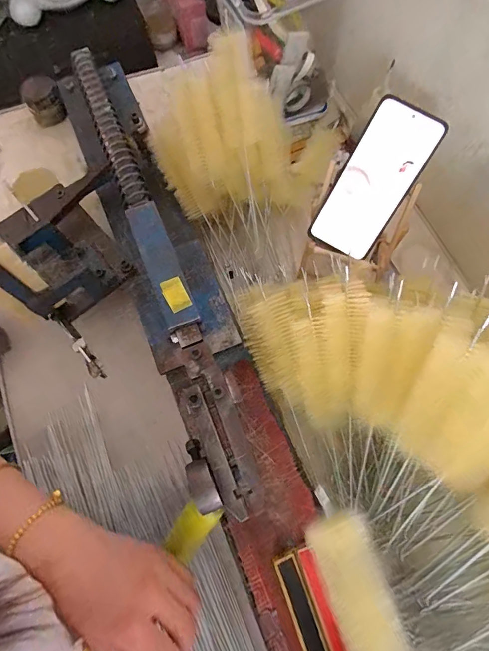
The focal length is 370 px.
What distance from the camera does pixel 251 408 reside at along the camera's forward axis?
39.6cm

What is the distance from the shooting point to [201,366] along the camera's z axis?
0.311 metres

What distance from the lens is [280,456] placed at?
0.383 m

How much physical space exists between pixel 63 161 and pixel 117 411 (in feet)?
1.317

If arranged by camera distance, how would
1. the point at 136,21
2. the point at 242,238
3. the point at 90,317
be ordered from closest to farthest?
1. the point at 90,317
2. the point at 242,238
3. the point at 136,21

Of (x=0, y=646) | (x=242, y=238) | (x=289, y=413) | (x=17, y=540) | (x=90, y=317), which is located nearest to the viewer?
(x=0, y=646)

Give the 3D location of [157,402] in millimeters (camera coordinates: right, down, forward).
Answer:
(-104, 92, 438)

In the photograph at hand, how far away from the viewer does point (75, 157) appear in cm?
56.7

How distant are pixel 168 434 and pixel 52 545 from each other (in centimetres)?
16.4

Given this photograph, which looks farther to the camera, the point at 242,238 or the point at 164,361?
the point at 242,238

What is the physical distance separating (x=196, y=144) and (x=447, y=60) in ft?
0.946

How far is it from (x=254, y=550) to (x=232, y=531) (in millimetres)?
27

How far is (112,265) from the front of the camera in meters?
0.429

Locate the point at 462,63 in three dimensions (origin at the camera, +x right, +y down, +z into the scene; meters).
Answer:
(0.228, -0.274, 0.382)

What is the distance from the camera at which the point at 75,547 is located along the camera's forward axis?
0.917 ft

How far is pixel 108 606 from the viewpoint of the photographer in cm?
25.9

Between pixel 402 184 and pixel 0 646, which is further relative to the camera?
pixel 402 184

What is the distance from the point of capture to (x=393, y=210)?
41.2 centimetres

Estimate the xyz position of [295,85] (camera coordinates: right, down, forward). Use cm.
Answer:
(7.2, -34.3, 52.3)

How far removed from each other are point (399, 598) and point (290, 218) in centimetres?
45.7

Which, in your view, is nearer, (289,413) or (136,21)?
(289,413)

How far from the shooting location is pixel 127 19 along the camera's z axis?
806 millimetres

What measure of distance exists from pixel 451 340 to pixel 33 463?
1.451ft
